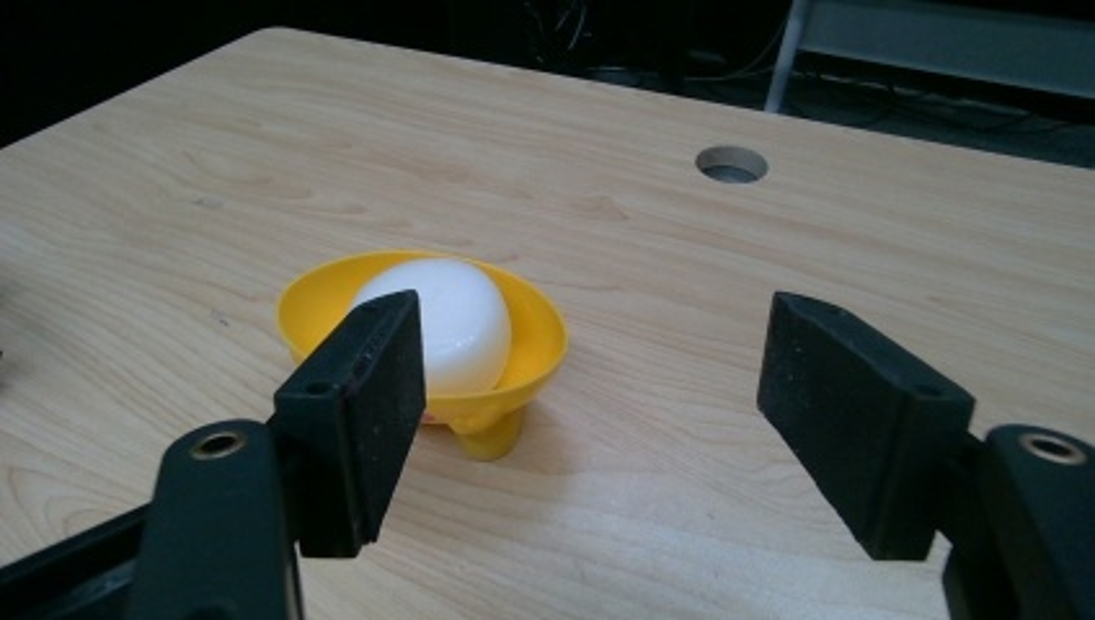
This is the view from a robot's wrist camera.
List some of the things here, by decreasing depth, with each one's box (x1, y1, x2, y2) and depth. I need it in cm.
1. white egg: [351, 258, 511, 395], 21.6 cm
2. yellow egg cup: [276, 251, 568, 460], 21.5 cm

